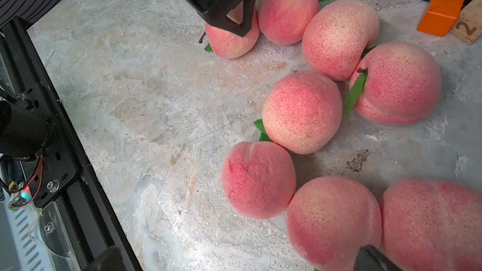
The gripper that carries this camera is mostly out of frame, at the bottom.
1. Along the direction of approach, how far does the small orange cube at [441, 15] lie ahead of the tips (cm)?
22.0 cm
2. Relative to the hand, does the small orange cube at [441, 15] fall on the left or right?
right
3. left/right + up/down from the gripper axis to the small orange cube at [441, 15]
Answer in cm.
22.2 cm to the right / 7.2 cm up
